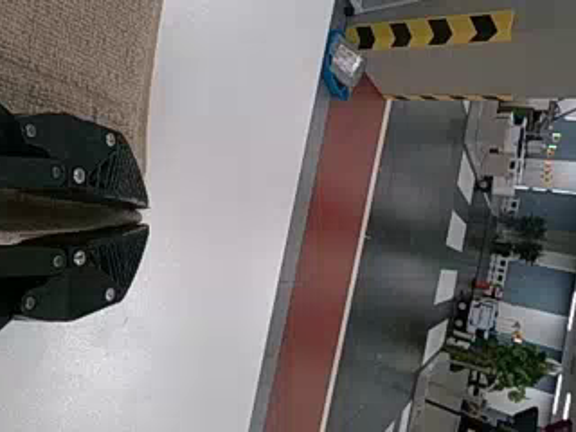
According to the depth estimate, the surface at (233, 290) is 0.33 metres from the camera.
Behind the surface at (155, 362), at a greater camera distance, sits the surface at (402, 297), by 4.00 metres.
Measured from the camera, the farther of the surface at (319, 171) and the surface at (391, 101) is the surface at (391, 101).
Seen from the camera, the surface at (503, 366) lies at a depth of 7.48 metres.
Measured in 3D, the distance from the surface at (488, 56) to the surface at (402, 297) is 2.88 metres.
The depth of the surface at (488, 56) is 1.94 metres.
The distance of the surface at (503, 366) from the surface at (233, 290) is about 8.72 metres.
